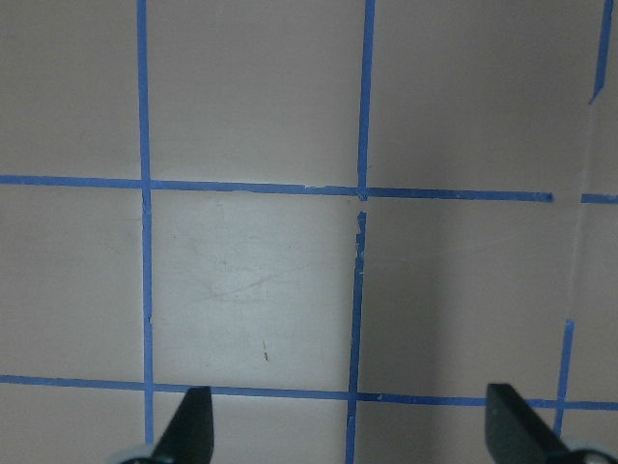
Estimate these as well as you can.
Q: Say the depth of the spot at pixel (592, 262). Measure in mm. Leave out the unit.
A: 492
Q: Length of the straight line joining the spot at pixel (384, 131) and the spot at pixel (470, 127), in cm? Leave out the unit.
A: 9.1
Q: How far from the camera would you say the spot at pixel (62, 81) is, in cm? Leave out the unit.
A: 47.9
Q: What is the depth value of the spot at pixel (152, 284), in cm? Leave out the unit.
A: 51.0
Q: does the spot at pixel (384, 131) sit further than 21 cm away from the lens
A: yes
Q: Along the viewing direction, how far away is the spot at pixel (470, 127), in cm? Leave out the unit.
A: 47.5
